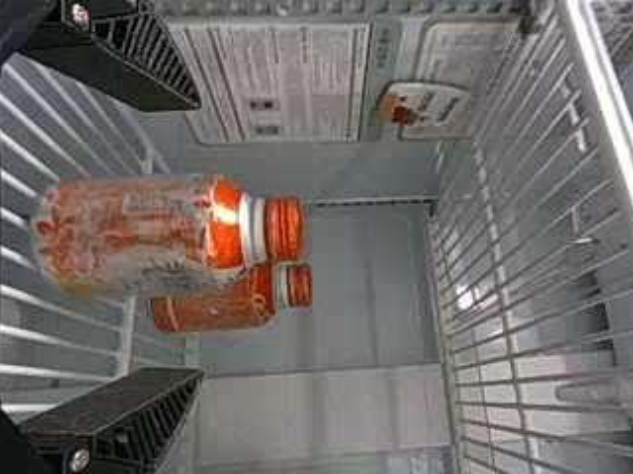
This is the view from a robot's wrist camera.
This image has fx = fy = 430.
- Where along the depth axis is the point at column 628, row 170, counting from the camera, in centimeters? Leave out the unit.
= 16.8
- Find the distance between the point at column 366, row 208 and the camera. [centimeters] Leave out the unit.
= 52.6
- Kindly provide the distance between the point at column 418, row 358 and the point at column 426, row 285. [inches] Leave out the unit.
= 3.4
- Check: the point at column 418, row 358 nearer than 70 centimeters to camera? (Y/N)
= Y
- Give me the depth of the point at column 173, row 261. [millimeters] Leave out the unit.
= 218
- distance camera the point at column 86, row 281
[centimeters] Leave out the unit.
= 22.5
